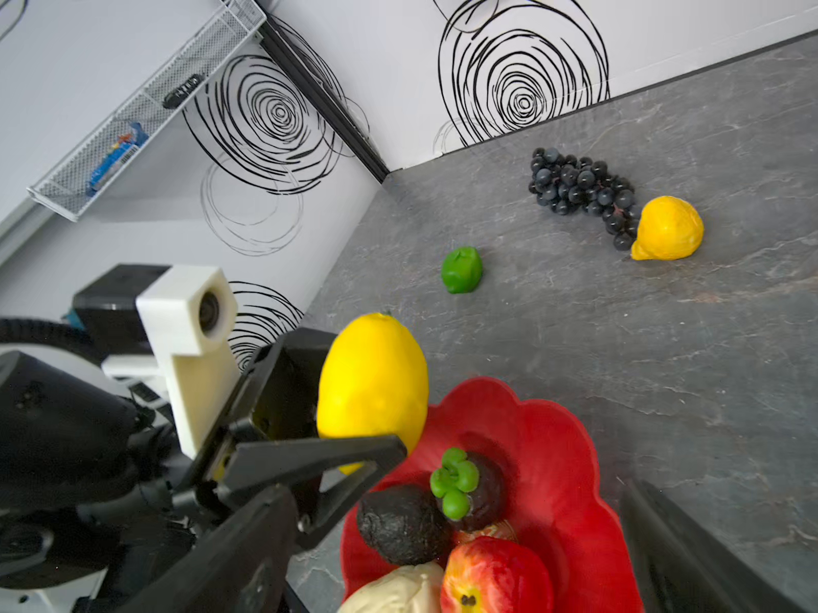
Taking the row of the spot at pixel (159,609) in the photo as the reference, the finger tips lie above it.
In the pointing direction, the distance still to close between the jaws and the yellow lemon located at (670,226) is 23 cm.
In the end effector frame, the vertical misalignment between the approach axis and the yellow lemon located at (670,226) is 1 cm up.
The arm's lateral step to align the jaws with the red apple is 3 cm right.
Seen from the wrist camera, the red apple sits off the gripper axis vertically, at 15 cm down.
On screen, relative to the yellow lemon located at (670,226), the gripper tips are lower.
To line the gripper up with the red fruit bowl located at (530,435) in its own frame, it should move 7 cm right and 14 cm down.
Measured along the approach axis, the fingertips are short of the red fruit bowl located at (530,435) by 15 cm.
